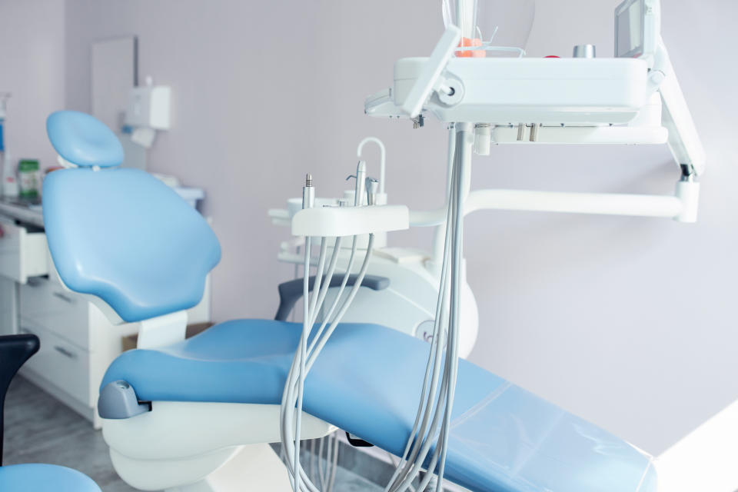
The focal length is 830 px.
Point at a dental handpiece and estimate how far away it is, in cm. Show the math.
Location: (360, 183)
Edge pixels: (358, 206), (362, 161)
Size in pixels = √((362 − 358)² + (206 − 161)²) = 45 px
Real size ≈ 10.5 cm
Distance from the camera = focal length × real size ÷ size in pixels = 830 × 10.5 ÷ 45 = 193.7 cm
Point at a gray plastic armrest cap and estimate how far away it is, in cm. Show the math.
Location: (120, 401)
Edge pixels: (100, 397), (151, 408)
Size in pixels = √((151 − 100)² + (408 − 397)²) = 52 px
Real size ≈ 13.3 cm
Distance from the camera = focal length × real size ÷ size in pixels = 830 × 13.3 ÷ 52 = 212.3 cm
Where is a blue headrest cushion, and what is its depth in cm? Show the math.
Location: (84, 140)
Edge pixels: (46, 119), (122, 161)
Size in pixels = √((122 − 46)² + (161 − 119)²) = 87 px
Real size ≈ 26.9 cm
Distance from the camera = focal length × real size ÷ size in pixels = 830 × 26.9 ÷ 87 = 256.6 cm
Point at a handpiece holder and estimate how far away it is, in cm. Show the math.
Location: (349, 221)
Edge pixels: (292, 224), (409, 217)
Size in pixels = √((409 − 292)² + (224 − 217)²) = 117 px
Real size ≈ 24.2 cm
Distance from the camera = focal length × real size ÷ size in pixels = 830 × 24.2 ÷ 117 = 171.7 cm
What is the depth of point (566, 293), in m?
2.795
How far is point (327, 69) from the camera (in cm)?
340.3
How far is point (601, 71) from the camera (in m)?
1.460
